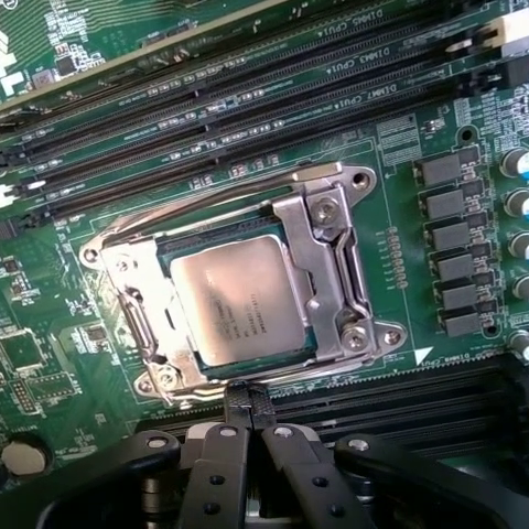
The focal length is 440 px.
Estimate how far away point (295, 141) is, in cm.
13.1
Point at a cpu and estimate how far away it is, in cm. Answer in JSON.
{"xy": [238, 304], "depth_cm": 14.6}
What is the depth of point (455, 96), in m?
0.119
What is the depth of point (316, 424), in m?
0.163
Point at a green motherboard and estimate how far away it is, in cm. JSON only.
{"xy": [2, 320], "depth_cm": 17.1}
